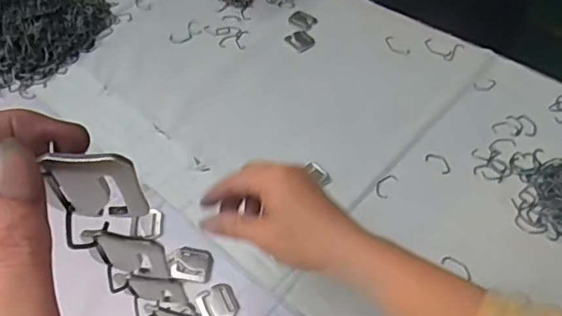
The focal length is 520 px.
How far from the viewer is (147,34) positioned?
774 mm

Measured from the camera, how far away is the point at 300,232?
0.354m

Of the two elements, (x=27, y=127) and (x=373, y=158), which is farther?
(x=373, y=158)

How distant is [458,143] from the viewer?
2.027 feet

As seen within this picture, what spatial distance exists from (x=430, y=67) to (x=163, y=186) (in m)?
0.381

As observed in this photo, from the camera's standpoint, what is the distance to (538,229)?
546mm

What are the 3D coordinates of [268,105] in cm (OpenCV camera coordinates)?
(-1.6, -6.8, 67.2)

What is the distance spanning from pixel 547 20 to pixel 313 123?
3.416 ft

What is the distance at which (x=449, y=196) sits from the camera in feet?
1.882

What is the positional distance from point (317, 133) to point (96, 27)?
38.8 cm

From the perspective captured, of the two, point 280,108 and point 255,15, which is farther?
point 255,15

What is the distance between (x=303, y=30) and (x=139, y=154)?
302 mm

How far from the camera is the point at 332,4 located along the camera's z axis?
2.619ft

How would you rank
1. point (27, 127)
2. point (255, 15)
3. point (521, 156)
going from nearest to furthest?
1. point (27, 127)
2. point (521, 156)
3. point (255, 15)

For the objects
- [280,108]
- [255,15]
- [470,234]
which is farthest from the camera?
[255,15]

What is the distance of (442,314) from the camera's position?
12.48 inches

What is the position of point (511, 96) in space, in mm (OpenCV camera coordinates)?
(288, -77, 655)

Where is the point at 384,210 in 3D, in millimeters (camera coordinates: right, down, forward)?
(113, 58, 567)

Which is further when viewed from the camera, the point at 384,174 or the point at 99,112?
the point at 99,112

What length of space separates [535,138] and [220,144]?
373 millimetres

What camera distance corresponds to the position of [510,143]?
0.613m

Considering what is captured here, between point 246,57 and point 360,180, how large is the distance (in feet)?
0.842

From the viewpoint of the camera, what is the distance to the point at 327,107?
2.176 ft
